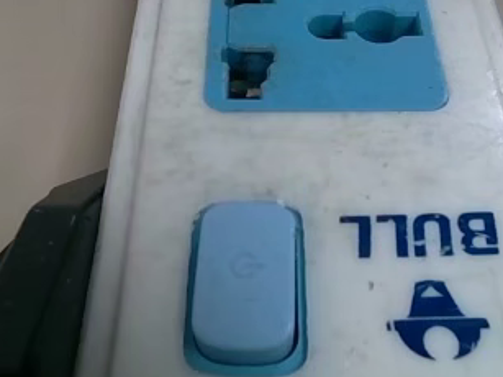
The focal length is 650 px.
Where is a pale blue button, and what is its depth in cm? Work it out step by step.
Pixel: (244, 287)
Opposite edges: (244, 202), (244, 364)
Size in pixels = 364 − 202 = 162 px
Real size ≈ 1.7 cm
Depth = focal length × real size ÷ size in pixels = 650 × 1.7 ÷ 162 = 6.8 cm
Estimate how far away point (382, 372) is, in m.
0.064
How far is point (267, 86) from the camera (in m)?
0.087
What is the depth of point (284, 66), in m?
0.089
